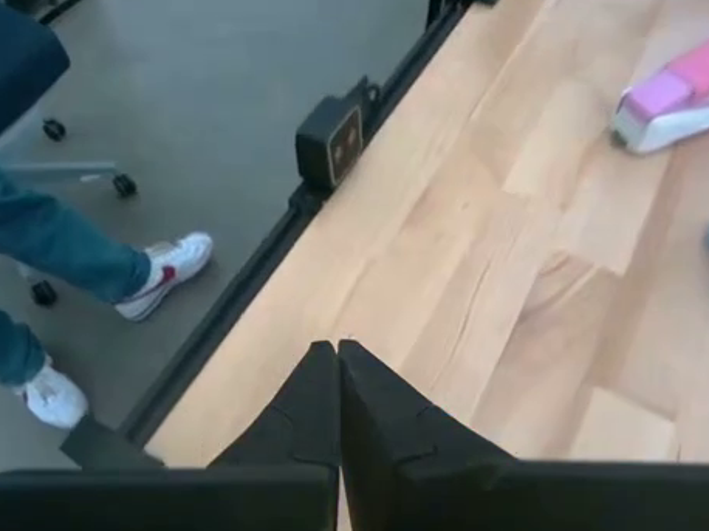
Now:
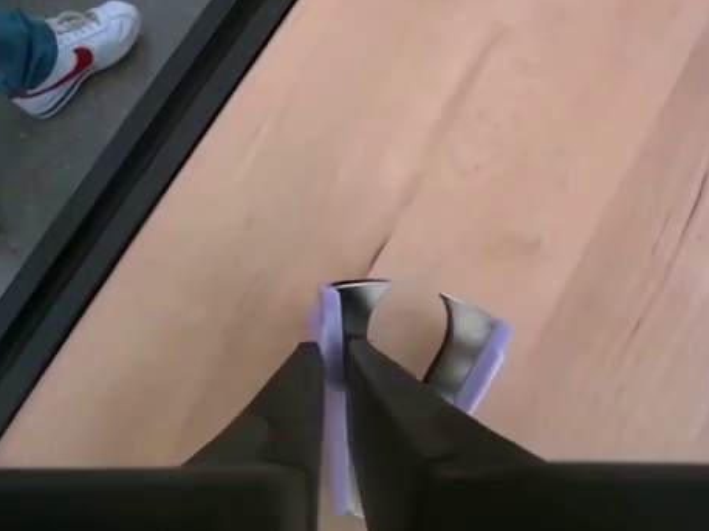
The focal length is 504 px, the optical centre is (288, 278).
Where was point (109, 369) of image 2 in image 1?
[205, 401]
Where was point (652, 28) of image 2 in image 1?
[439, 255]
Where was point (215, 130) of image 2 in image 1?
[252, 305]
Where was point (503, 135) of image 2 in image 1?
[374, 302]
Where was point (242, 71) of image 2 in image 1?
[264, 282]
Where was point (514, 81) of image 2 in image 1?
[379, 280]
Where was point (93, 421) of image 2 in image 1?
[197, 423]
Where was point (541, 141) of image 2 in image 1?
[391, 303]
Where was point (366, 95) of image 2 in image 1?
[314, 288]
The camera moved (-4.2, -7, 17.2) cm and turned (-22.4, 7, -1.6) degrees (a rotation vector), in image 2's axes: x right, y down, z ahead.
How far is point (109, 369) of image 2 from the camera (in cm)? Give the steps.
Match in image 1: (205, 401)
Lens distortion: small
Corrected for the turn = (205, 401) rotated by (22.4, -7, 1.6) degrees = (141, 198)
Disparity in y = 198 − 369 = -171 px
Pixels from centre = 198 − 278 = -80 px
Depth = (focal length × move down − pixels from centre × move ahead) / disparity = (504 × (-7) − (-80) × 17.2) / (-171) = (-3528 − (-1376)) / (-171) = -2152 / (-171) = 12.6 cm
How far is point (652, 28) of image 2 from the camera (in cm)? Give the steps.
Match in image 1: (439, 255)
Lens distortion: small
Corrected for the turn = (439, 255) rotated by (22.4, -7, 1.6) degrees = (388, 51)
Disparity in x = 388 − 652 = -264 px
Pixels from centre = 388 − 288 = 100 px
Depth = (focal length × move right − pixels from centre × move ahead) / disparity = (504 × (-4.2) − 100 × 17.2) / (-264) = (-2116.8 − 1720) / (-264) = -3836.8 / (-264) = 14.5 cm
